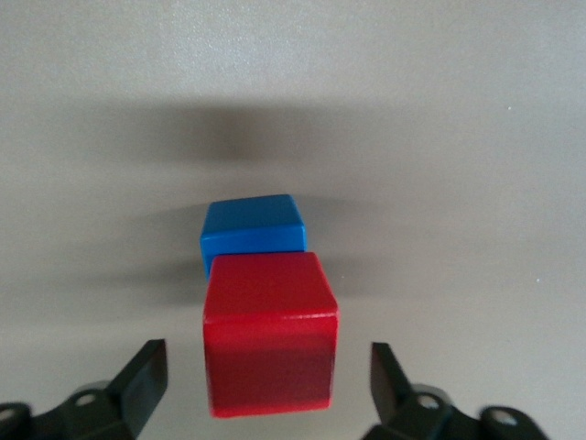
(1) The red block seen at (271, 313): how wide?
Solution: 4.7 cm.
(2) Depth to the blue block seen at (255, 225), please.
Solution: 17.2 cm.
